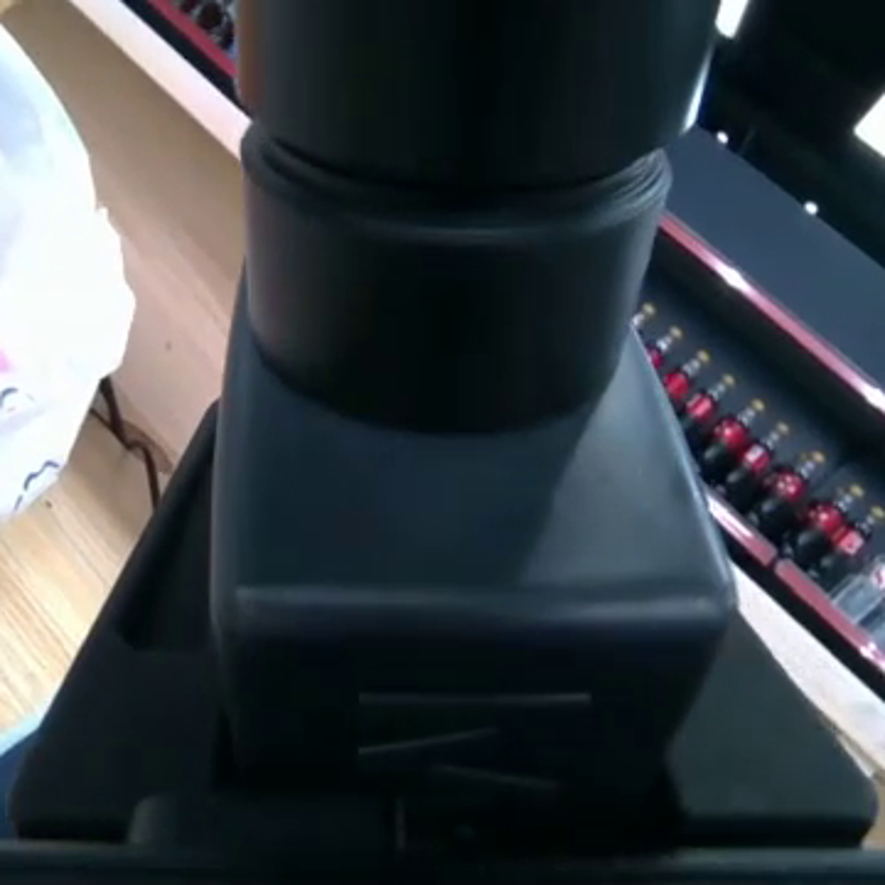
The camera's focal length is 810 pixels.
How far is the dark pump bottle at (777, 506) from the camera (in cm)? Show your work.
Actual size ≈ 17.7 cm
Edge pixels: (764, 532), (802, 460)
Size in pixels = √((802 − 764)² + (532 − 460)²) = 81 px
Distance = focal length × actual size / size in pixels = 810 × 17.7 / 81 = 177.0 cm
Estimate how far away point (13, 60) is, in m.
0.319
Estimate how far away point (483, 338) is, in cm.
6.0
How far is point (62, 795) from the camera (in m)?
0.065
